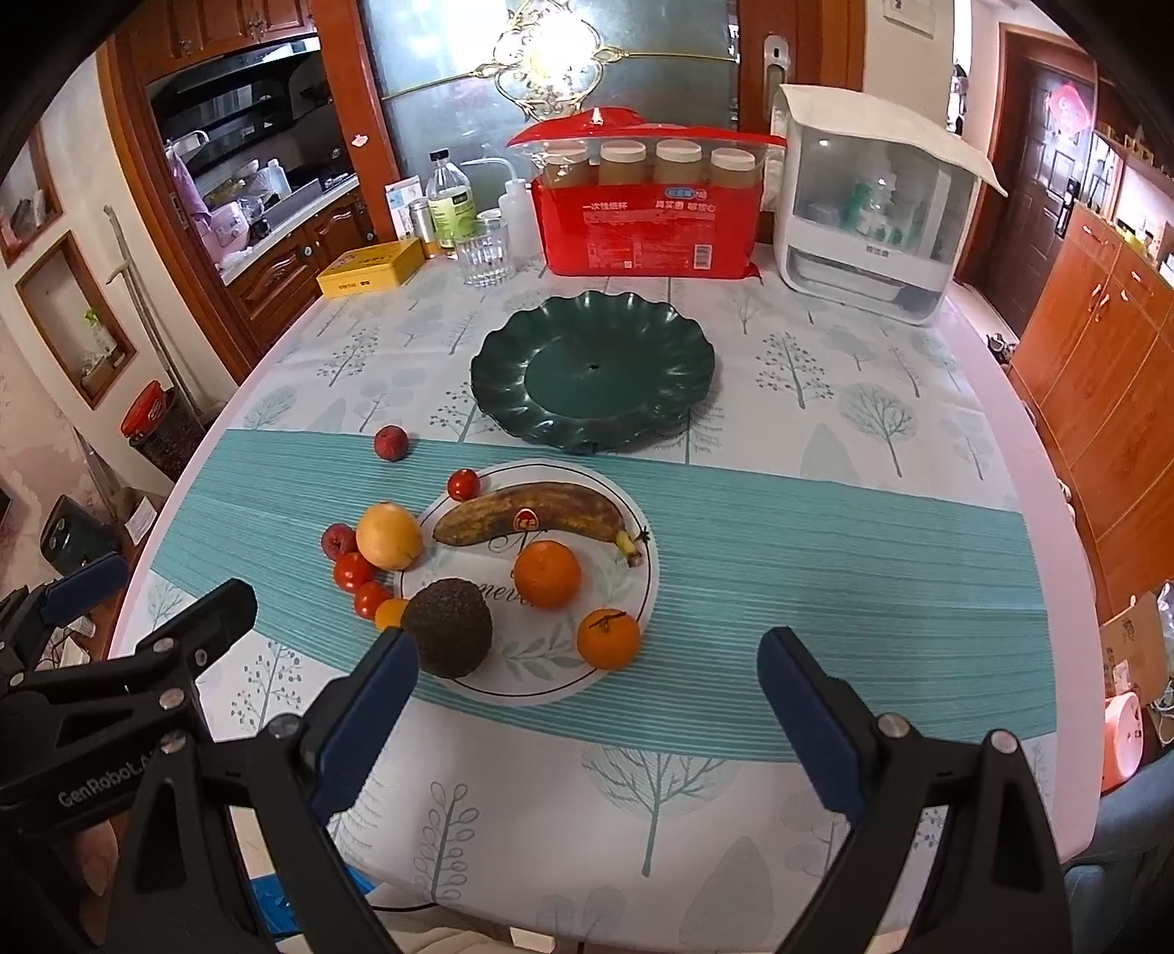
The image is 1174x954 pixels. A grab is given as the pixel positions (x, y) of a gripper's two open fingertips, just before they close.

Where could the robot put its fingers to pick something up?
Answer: [[481, 568], [509, 482]]

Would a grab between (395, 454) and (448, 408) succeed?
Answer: No

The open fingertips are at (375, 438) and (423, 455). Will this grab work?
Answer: Yes

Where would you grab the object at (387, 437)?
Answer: [[372, 466], [419, 434]]

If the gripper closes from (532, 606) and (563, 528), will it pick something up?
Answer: No

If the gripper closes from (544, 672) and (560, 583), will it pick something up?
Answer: No

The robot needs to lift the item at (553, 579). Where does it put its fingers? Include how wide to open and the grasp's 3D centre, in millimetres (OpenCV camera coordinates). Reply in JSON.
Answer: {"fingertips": [[506, 600], [594, 567]], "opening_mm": 67, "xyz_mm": [-27, 55, 312]}

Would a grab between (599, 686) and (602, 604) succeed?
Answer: Yes

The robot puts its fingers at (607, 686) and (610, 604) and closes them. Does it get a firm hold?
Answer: Yes

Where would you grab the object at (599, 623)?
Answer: [[563, 651], [655, 636]]

